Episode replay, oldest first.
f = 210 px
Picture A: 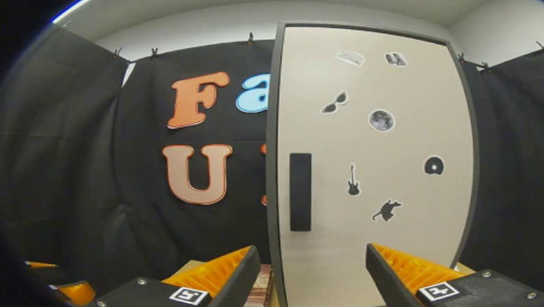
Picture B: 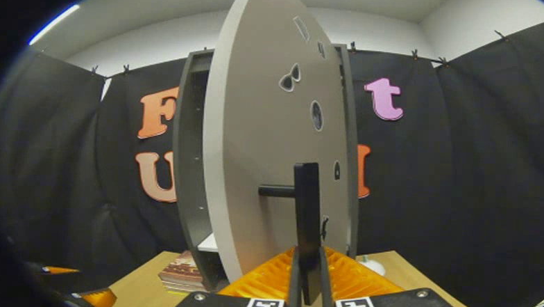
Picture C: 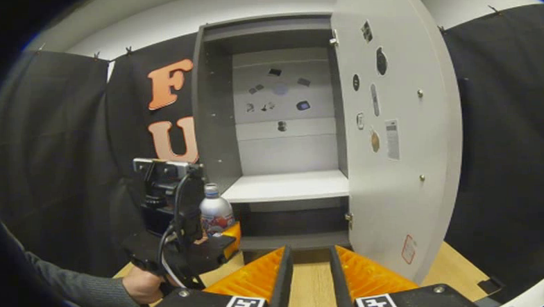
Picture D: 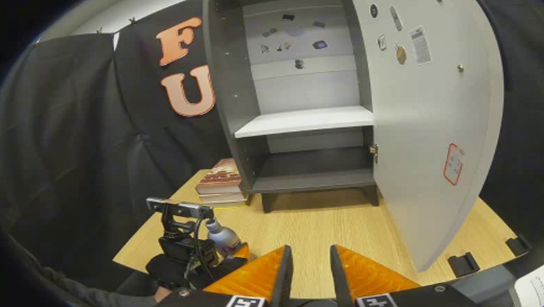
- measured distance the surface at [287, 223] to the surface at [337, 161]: 304 mm.
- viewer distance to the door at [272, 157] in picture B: 167 mm.
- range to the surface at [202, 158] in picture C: 544 mm.
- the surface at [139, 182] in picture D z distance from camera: 1001 mm.
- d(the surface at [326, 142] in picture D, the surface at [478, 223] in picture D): 684 mm.
